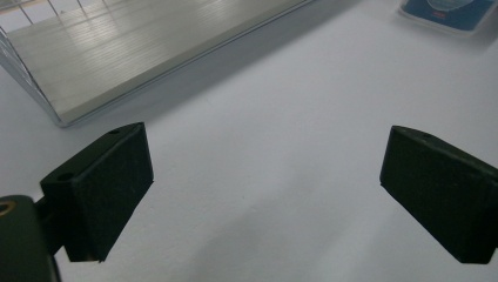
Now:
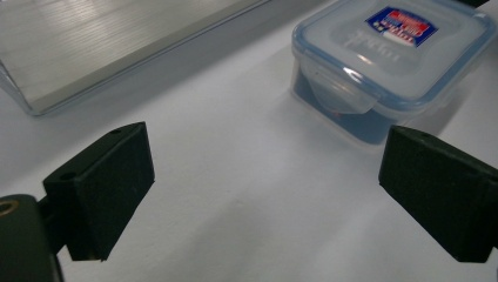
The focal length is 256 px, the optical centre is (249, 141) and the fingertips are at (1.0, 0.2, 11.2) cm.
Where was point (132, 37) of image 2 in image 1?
[151, 53]
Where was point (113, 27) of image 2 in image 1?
[134, 45]
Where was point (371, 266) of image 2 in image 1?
[381, 268]
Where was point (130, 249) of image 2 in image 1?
[152, 251]
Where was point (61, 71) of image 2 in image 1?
[87, 85]
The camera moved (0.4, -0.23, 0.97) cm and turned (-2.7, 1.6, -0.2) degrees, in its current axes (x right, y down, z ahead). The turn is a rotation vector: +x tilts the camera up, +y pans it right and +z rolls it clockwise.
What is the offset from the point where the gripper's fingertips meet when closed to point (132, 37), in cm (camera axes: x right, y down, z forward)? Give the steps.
Match in image 1: (151, 53)
Lens distortion: small
Corrected for the turn = (151, 53) rotated by (2.7, -1.6, 0.2) degrees = (141, 38)
Parallax in x = 141 − 132 = 9 px, too small to triangulate
Depth ≈ 21.2 cm
Right of the camera = (x − centre x) × depth / focal length = (132 − 249) × 21.2 / 256 = -9.7 cm
Down from the camera = (y − centre y) × depth / focal length = (37 − 141) × 21.2 / 256 = -8.6 cm
From the fingertips = (right, down, depth) − fingertips = (-9.7, -8.6, 21.2) − (1.0, 0.2, 11.2) = (-10.7, -8.8, 10.0) cm
If I closed now, would that point be between the fingertips? no
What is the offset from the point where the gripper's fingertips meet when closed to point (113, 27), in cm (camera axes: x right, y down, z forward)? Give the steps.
Match in image 1: (134, 45)
Lens distortion: small
Corrected for the turn = (134, 45) rotated by (2.7, -1.6, 0.2) degrees = (123, 29)
Parallax in x = 123 − 113 = 10 px
Pixels from centre = 123 − 249 = -126 px
Depth = (focal length × move right − pixels from centre × move ahead) / parallax = (256 × 0.4 − (-126) × 0.97) / 10 = (102.4 − (-122.22)) / 10 = 224.62 / 10 = 22.5 cm
Right of the camera ≈ -12.1 cm
Down from the camera ≈ -10.1 cm
From the fingertips = (right, down, depth) − fingertips = (-12.1, -10.1, 22.5) − (1.0, 0.2, 11.2) = (-13.1, -10.3, 11.3) cm
If I closed now, would that point be between the fingertips? no
